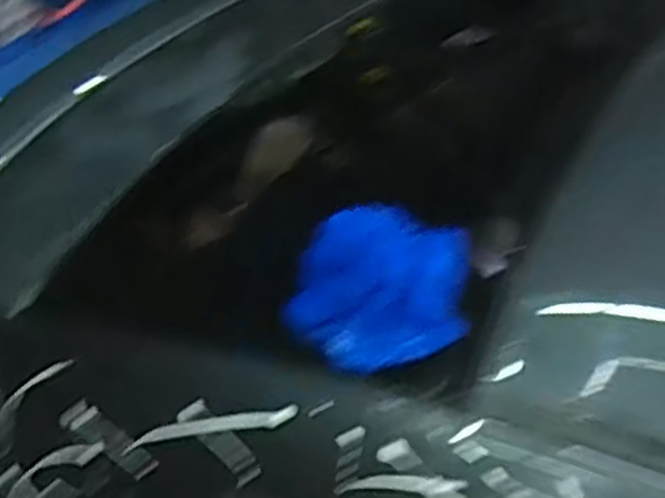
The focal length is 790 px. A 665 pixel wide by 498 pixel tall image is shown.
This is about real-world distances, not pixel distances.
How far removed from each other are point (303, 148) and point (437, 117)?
40.6 centimetres

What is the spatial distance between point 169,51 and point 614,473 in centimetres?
111.4

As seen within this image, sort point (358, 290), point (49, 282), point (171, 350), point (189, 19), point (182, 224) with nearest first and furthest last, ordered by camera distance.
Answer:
point (358, 290) → point (171, 350) → point (49, 282) → point (189, 19) → point (182, 224)

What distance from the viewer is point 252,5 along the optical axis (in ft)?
5.156

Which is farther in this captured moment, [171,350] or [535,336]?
[171,350]

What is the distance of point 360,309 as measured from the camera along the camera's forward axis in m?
0.643

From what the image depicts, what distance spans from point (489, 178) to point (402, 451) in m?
1.809

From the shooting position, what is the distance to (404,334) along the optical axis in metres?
0.635

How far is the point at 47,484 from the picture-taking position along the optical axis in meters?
0.899

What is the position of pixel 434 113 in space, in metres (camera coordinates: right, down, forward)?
(0.296, -0.394, 2.270)

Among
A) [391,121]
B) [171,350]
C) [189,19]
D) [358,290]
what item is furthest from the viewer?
[391,121]

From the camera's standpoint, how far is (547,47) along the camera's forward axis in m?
2.154

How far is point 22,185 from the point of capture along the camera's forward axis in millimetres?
1198

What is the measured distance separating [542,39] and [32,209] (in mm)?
1521

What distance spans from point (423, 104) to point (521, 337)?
68.14 inches

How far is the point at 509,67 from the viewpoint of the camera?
7.202 feet

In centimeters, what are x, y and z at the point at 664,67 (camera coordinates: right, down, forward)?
(33.5, -18.3, 78.7)

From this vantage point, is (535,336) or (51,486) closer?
(535,336)

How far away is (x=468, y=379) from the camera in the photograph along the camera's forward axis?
597 mm

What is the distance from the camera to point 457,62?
2194mm

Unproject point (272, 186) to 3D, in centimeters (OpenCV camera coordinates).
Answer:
(-16.9, -17.6, 221.6)

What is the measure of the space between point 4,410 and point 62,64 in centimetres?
67.8
